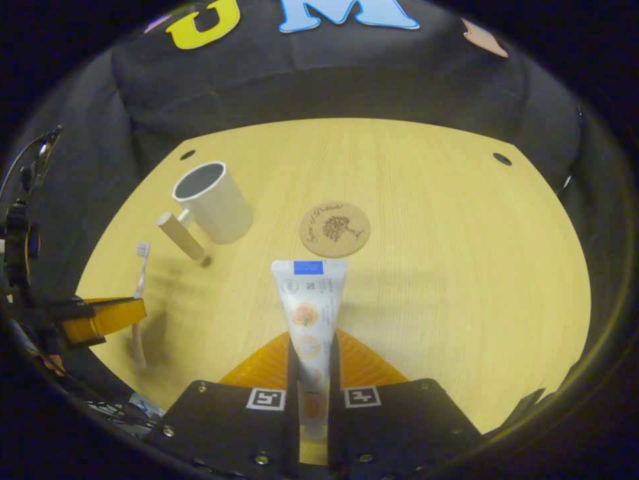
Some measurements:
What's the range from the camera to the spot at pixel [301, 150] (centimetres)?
41.5cm.
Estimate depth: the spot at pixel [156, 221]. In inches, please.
13.8in.
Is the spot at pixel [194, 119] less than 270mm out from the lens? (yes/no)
No.
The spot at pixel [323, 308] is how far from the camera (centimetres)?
11.1cm.
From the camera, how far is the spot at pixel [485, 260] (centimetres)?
21.4cm.
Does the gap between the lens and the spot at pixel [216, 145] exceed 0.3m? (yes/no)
Yes.
